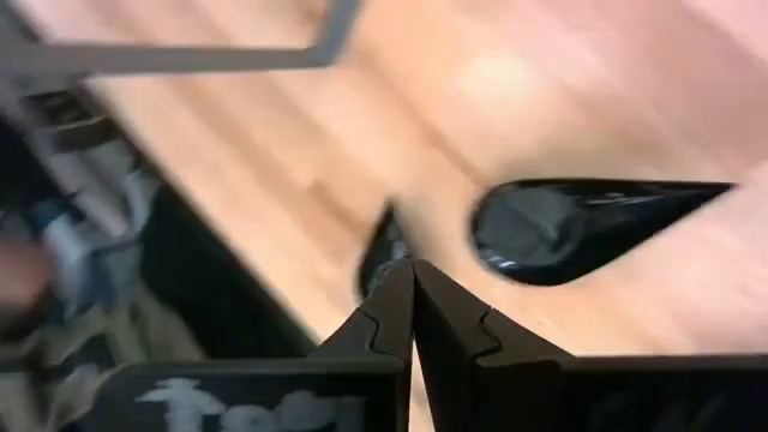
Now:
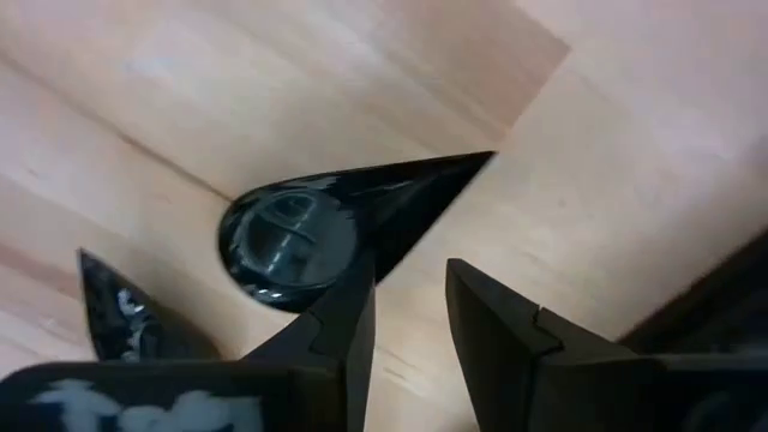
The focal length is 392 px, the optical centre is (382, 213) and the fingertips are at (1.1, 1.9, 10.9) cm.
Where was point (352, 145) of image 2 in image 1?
[593, 161]
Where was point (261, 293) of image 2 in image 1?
[493, 259]
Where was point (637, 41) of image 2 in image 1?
out of view
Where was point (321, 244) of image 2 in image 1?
[550, 234]
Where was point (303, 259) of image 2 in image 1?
[533, 242]
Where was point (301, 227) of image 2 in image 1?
[536, 218]
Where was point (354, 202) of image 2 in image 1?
[582, 206]
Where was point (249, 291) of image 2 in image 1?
[484, 255]
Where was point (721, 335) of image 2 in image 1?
out of view
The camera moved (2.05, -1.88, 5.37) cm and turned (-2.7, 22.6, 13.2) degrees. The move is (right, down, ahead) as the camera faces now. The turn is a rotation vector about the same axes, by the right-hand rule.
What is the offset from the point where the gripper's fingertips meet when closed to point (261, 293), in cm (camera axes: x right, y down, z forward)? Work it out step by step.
Same point in image 1: (493, 259)
Lens distortion: small
Without the rotation = (493, 259) rotated by (2.7, -22.6, -13.2) degrees = (342, 231)
Disparity in x = 342 - 261 = 81 px
Pixels from centre = 342 - 382 = -40 px
Depth = (focal length * move right - pixels from centre * move ahead) / disparity = (392 * 2.05 - (-40) * 5.37) / 81 = (803.6 - (-214.8)) / 81 = 1018.4 / 81 = 12.6 cm
Right of the camera = (x - centre x) * depth / focal length = (261 - 382) * 12.6 / 392 = -3.9 cm
Down from the camera = (y - centre y) * depth / focal length = (293 - 213) * 12.6 / 392 = 2.6 cm
Offset = (right, down, depth) - fingertips = (-3.9, 2.6, 12.6) - (1.1, 1.9, 10.9) = (-5.0, 0.7, 1.7) cm
Between the fingers? maybe
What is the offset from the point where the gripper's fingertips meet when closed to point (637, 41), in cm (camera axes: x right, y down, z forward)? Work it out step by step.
Same point in image 1: out of view, so can't triangulate
Depth: about 9.3 cm
Right of the camera: about 6.2 cm
Down from the camera: about -4.2 cm
Offset = (right, down, depth) - fingertips = (6.2, -4.2, 9.3) - (1.1, 1.9, 10.9) = (5.1, -6.1, -1.6) cm
Between the fingers? no
